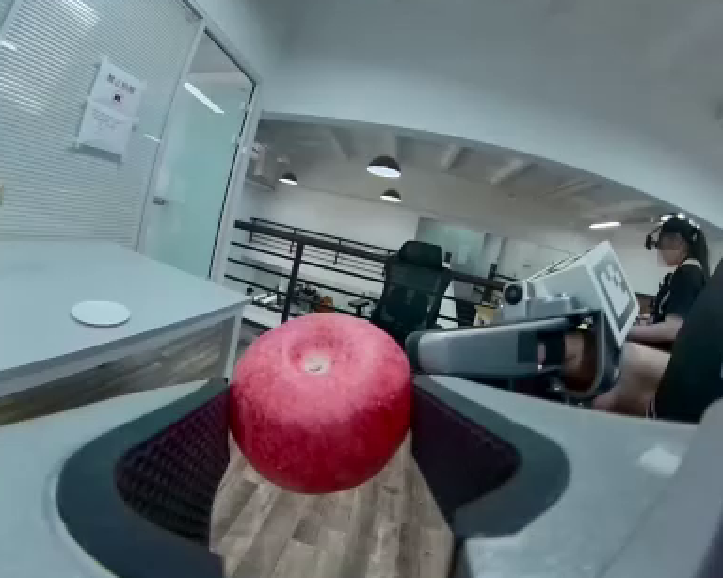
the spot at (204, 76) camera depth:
1.55 meters.
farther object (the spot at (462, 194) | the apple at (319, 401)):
The spot at (462, 194).
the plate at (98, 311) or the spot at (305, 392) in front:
The spot at (305, 392).
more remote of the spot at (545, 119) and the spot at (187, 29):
The spot at (545, 119).
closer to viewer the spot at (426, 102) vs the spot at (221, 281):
The spot at (426, 102).
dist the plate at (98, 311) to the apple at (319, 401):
0.82 meters.
